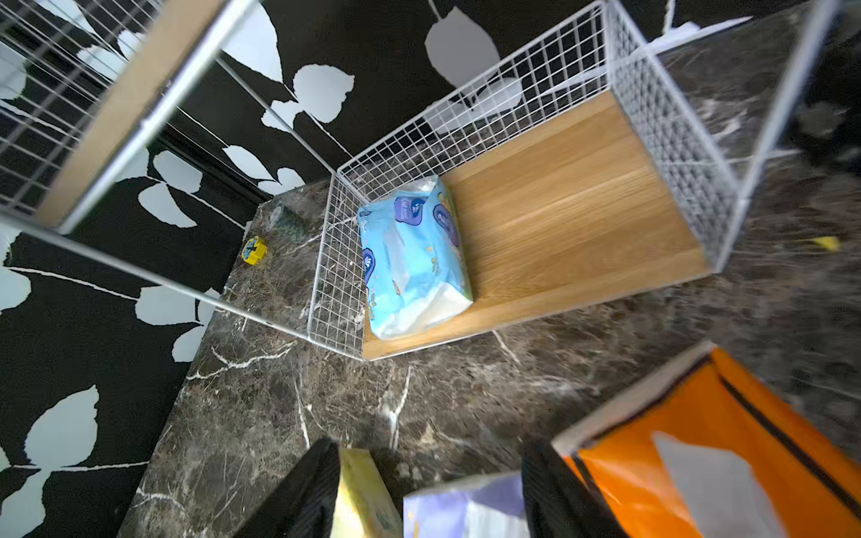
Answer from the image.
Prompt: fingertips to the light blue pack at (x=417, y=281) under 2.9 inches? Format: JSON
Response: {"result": false}

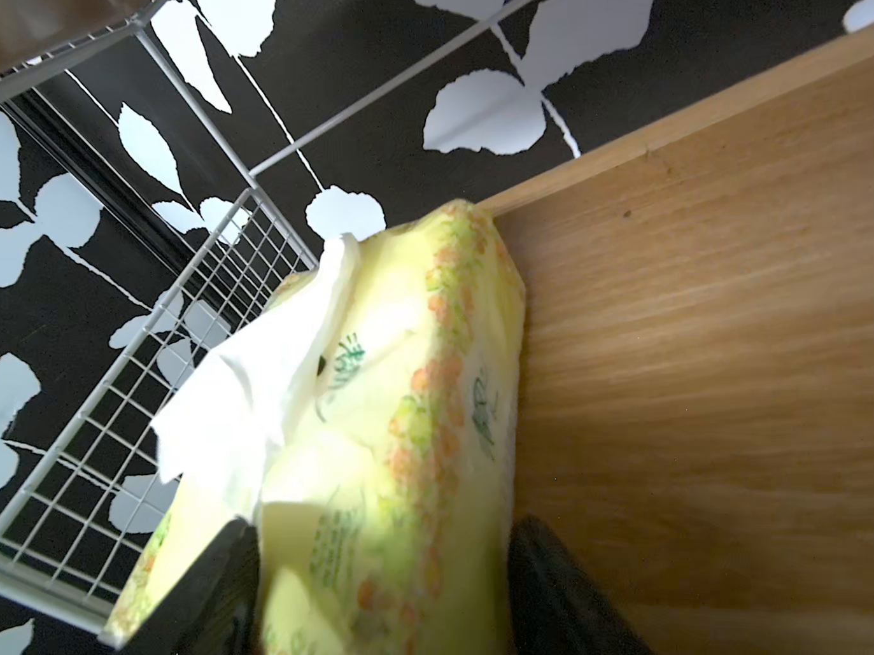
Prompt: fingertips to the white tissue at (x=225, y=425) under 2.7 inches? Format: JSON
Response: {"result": true}

